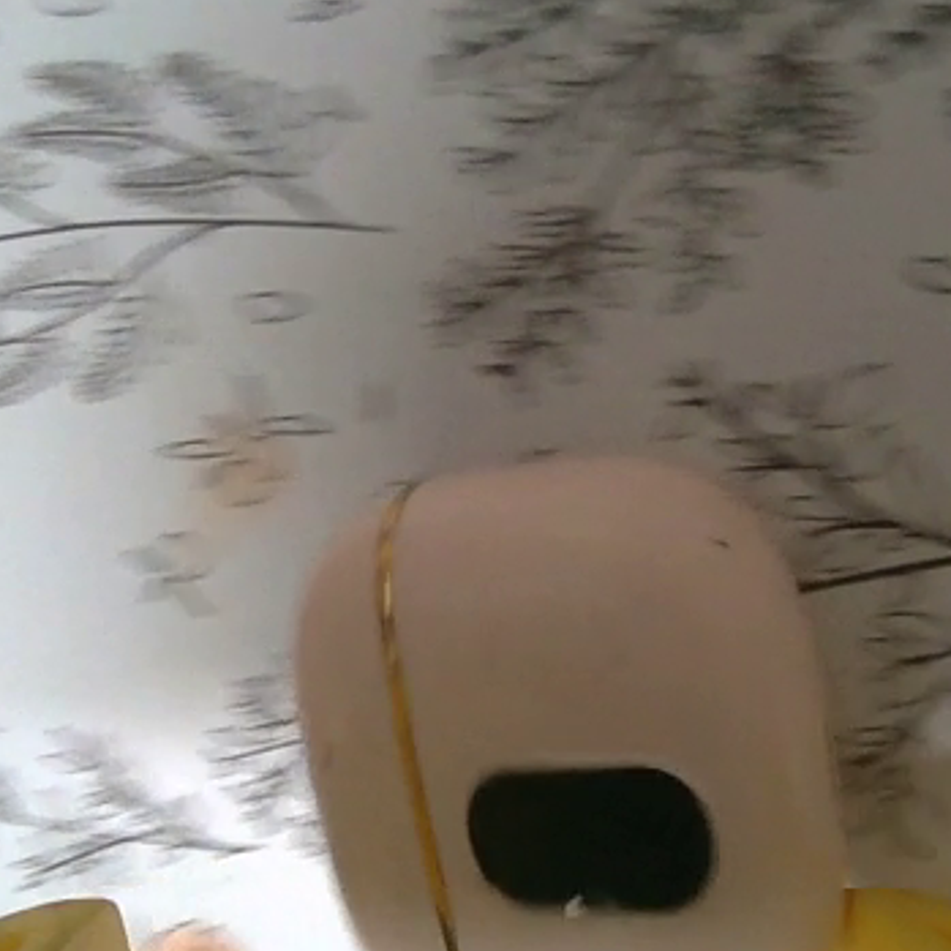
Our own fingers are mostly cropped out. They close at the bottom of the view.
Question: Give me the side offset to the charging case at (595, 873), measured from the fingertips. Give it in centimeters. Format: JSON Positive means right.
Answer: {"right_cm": 1}

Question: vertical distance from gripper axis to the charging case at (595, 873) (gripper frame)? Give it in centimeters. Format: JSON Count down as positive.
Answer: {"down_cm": -1}

